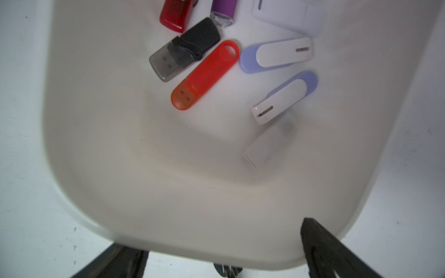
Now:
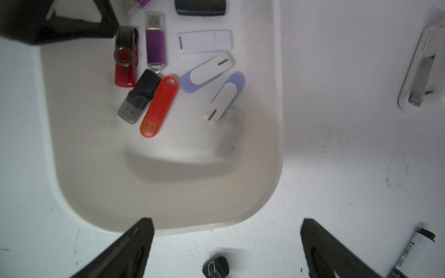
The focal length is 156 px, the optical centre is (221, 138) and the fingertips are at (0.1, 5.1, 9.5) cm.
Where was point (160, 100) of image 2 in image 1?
[210, 67]
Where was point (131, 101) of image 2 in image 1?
[173, 51]
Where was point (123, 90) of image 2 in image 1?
[167, 32]
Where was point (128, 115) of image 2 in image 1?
[162, 67]
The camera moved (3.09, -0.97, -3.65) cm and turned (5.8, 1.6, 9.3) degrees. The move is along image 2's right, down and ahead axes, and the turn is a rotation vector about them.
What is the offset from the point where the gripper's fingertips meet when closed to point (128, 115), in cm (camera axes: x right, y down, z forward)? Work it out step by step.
Match in image 1: (162, 67)
Lens distortion: small, but non-square pixels can throw off triangulation
Depth ≈ 16.3 cm
Right of the camera = (x - centre x) × depth / focal length = (128 - 221) × 16.3 / 156 = -9.7 cm
Down from the camera = (y - centre y) × depth / focal length = (115 - 138) × 16.3 / 156 = -2.4 cm
Offset = (right, down, depth) - fingertips = (-9.7, -2.4, 16.3) - (0.1, 5.1, 9.5) = (-9.8, -7.5, 6.8) cm
Is that point where the fingertips would close? no
